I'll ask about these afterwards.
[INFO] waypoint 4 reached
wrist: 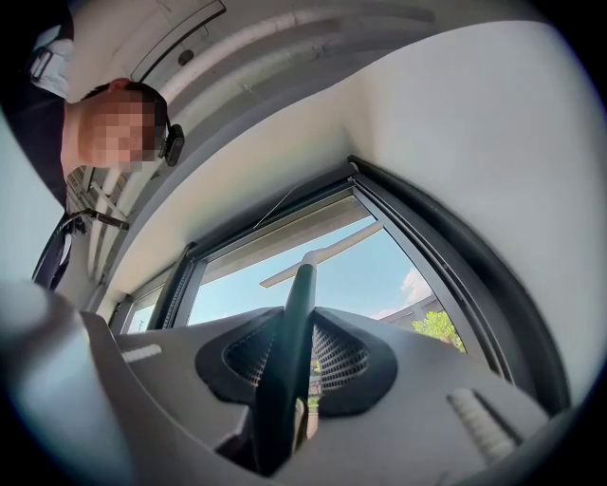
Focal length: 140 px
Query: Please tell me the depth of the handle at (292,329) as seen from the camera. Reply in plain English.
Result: The depth is 9.3 centimeters.
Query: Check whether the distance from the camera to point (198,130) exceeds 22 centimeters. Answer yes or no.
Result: Yes
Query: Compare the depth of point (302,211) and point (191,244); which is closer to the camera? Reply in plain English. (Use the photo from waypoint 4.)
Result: Point (302,211).
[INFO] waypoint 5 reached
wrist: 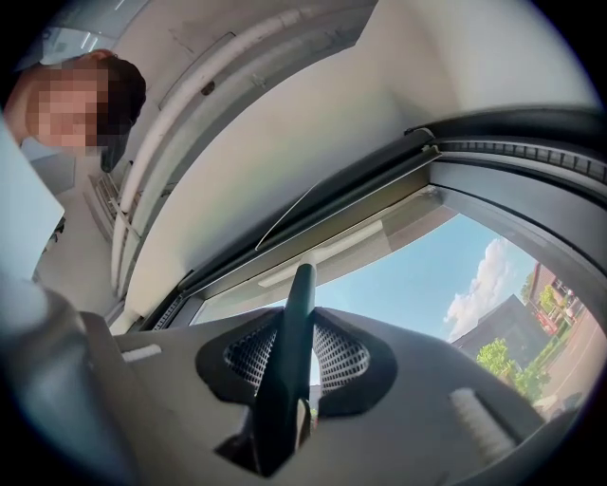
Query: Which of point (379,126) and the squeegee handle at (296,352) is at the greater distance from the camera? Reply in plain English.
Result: My answer is point (379,126).
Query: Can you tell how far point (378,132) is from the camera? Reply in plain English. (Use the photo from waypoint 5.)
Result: The depth is 26.3 centimeters.
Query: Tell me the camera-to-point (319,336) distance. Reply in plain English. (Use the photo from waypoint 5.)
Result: 9.4 centimeters or so.
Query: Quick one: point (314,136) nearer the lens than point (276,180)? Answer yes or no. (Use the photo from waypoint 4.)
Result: Yes
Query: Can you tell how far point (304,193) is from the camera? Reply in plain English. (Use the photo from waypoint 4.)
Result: 48.2 centimeters from the camera.
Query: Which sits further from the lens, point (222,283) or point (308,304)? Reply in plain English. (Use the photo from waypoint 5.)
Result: Point (222,283) lies farther out.
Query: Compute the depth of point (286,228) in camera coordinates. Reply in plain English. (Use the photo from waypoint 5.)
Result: Depth: 24.4 centimeters.
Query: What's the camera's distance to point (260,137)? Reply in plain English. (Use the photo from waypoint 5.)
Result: 28.8 centimeters or so.
